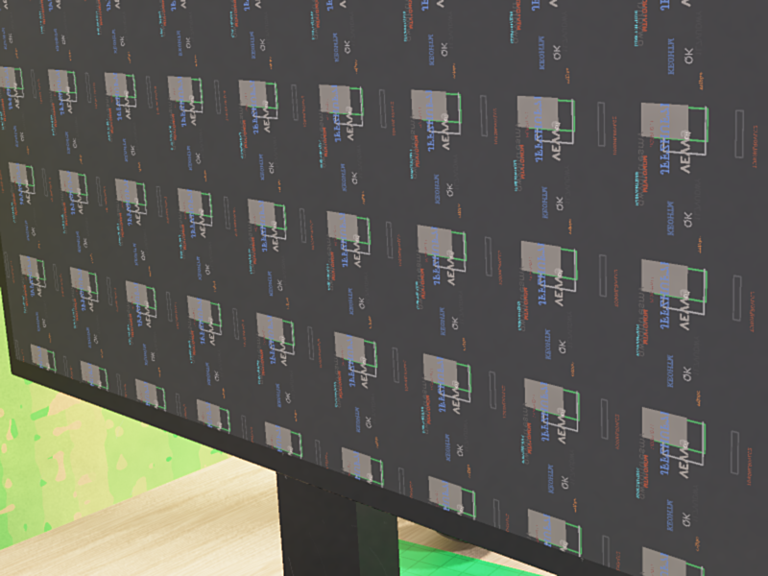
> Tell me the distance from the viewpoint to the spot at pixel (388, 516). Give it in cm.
61.4 centimeters
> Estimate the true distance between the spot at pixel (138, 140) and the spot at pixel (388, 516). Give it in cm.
21.2 centimeters
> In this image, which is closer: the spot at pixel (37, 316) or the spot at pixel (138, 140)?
the spot at pixel (138, 140)
